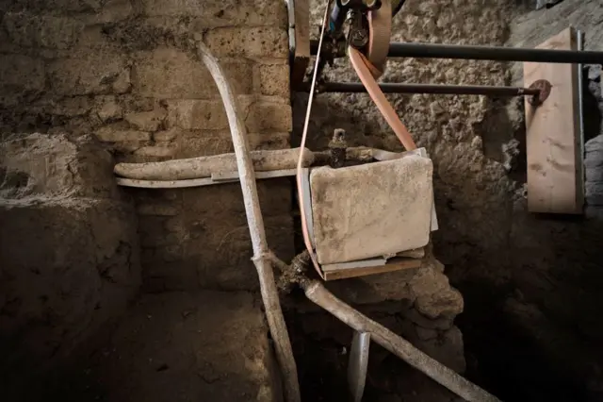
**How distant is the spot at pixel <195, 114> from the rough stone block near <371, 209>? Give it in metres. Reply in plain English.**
Looks like 0.79 m.

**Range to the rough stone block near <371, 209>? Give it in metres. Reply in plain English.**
Looks like 1.30 m.

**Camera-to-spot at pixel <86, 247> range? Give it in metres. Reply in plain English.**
1.22 m, roughly.

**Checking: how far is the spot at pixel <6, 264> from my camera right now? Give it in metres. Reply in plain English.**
That's 1.06 m.

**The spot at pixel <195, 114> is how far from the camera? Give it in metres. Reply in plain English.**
1.50 m, roughly.

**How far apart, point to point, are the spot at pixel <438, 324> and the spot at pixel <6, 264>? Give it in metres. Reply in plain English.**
Around 1.55 m, point to point.

